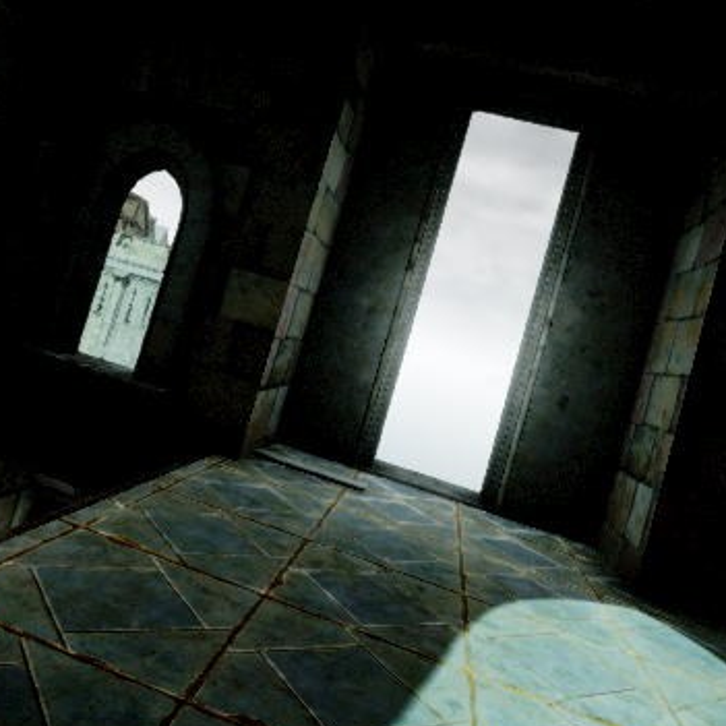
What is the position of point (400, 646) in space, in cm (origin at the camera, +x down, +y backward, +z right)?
(120, -303, 15)

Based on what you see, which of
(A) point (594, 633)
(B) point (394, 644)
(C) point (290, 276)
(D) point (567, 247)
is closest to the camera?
(B) point (394, 644)

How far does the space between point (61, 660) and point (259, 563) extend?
4.43 ft

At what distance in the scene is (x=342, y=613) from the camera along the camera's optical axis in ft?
10.4

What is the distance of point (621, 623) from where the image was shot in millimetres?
4306

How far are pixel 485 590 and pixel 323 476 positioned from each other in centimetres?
191

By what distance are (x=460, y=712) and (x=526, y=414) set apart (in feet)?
12.8

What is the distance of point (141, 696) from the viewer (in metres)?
2.13

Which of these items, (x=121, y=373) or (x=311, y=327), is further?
(x=311, y=327)

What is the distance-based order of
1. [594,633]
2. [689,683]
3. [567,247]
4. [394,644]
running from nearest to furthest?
1. [394,644]
2. [689,683]
3. [594,633]
4. [567,247]

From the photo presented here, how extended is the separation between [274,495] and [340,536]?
2.24ft

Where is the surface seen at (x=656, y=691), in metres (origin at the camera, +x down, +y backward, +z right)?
(1.55, -3.43, 1.40)

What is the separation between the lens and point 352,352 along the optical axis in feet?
21.3

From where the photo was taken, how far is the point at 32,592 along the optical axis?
2.50 meters

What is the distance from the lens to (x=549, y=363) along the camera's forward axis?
6269mm

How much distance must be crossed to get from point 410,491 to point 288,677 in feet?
12.5

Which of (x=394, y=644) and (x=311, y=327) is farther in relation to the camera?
(x=311, y=327)

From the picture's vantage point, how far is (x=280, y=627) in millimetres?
2849

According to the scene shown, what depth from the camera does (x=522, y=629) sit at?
12.1ft

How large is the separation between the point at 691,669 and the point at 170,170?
506cm

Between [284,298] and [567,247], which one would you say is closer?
[284,298]

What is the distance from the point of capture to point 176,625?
102 inches

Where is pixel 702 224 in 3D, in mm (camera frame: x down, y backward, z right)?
(-1173, -5497, 2796)
